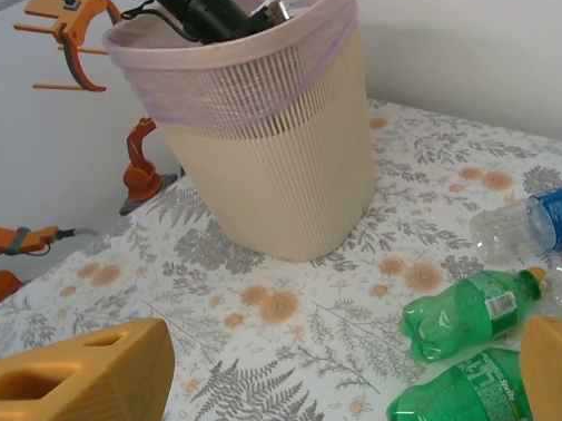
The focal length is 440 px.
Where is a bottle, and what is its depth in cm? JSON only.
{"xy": [487, 303], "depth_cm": 40.2}
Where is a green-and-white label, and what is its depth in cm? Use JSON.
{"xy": [490, 383], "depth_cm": 34.1}
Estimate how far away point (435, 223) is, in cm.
57.5
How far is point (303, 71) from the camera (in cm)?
41.9
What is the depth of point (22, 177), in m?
0.670
